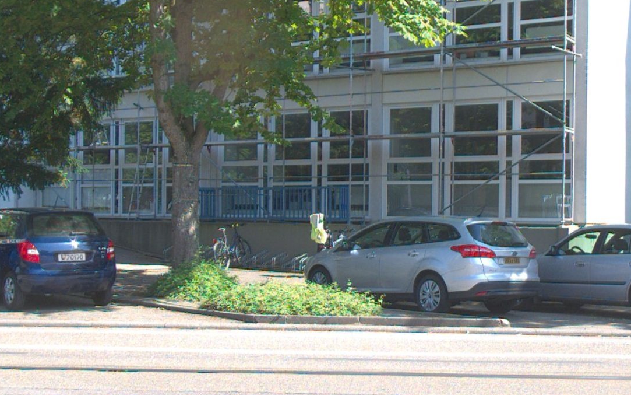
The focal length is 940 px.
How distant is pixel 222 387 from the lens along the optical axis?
8027 millimetres

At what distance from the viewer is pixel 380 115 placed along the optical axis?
2474 centimetres

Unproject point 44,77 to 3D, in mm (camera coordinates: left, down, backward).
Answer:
(5260, -2227, -18763)

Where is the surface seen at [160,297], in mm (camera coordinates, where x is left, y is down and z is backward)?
(2636, 1635, -16224)

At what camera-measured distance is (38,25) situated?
18.3 meters

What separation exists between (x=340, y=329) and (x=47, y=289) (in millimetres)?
4616

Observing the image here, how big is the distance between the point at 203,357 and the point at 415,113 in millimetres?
17396

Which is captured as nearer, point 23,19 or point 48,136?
point 23,19

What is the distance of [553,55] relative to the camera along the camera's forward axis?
882 inches

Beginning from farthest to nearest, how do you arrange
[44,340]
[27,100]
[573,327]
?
[27,100]
[573,327]
[44,340]

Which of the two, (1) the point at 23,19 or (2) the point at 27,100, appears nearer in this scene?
(1) the point at 23,19

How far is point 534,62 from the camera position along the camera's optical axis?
73.8 feet

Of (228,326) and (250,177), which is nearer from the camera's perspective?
(228,326)

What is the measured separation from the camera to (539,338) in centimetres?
1155

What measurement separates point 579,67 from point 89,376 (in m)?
16.3

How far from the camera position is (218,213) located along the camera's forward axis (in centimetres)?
2770

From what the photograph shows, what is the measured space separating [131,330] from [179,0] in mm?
6141

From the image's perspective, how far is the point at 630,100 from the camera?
82.6 ft

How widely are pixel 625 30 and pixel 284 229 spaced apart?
10.4 meters

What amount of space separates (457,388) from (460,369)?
112 centimetres

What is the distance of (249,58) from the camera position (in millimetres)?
16446

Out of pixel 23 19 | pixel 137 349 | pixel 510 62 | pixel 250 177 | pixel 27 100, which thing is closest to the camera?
pixel 137 349

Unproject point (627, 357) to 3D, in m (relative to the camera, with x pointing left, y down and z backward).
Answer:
(-3.25, 1.58, -9.58)
